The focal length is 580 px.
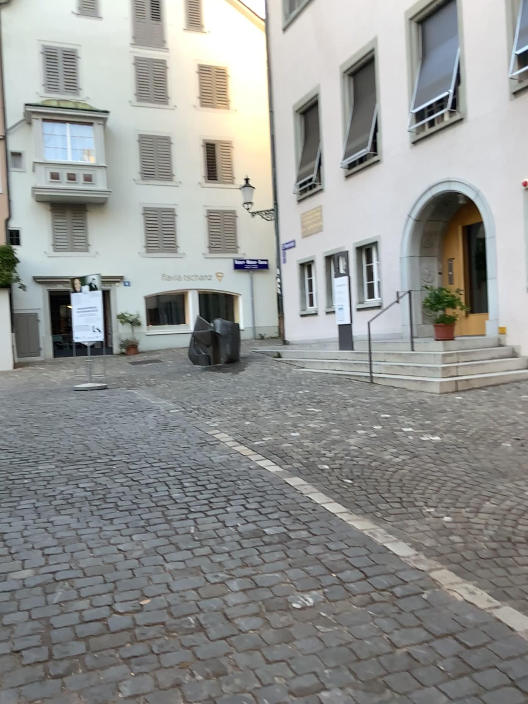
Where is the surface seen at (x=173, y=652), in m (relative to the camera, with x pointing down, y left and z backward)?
(1.27, 0.37, -2.41)

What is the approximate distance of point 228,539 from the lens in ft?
11.7

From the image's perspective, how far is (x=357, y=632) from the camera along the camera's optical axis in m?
2.57

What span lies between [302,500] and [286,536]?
0.71m

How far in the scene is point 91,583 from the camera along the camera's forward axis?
301 centimetres

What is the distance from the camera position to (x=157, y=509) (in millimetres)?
4090

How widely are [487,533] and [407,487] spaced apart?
0.90m

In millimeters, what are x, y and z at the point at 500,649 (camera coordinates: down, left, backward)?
(1279, -997, -2453)

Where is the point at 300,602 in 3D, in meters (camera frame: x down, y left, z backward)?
(1.24, -0.18, -2.82)

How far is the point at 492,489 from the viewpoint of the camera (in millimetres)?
4324

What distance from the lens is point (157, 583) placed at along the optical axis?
300 centimetres

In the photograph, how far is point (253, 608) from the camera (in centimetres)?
276

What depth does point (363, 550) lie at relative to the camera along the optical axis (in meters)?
3.43

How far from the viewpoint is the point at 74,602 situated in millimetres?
2820
